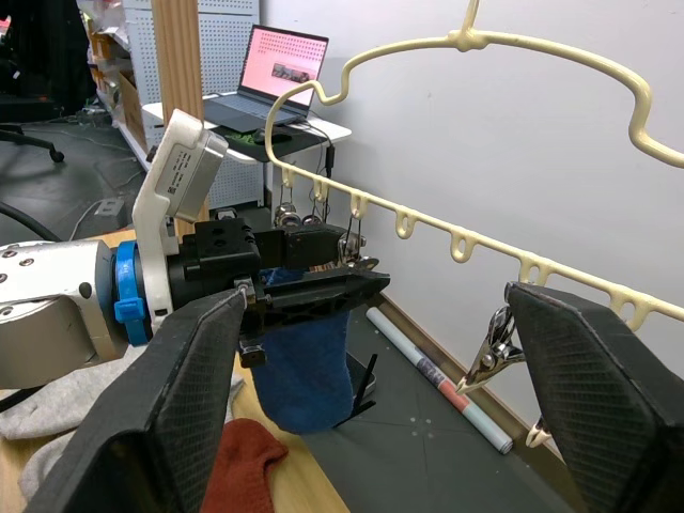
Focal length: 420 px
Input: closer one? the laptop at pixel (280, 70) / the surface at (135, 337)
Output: the surface at (135, 337)
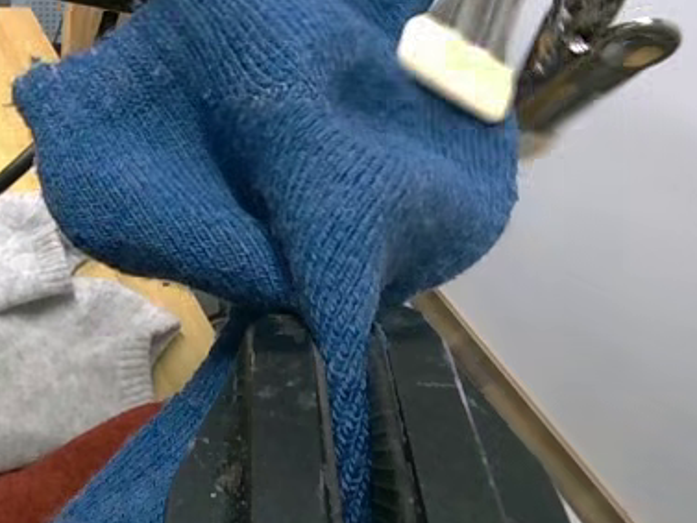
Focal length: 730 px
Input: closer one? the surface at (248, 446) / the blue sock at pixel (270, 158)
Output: the surface at (248, 446)
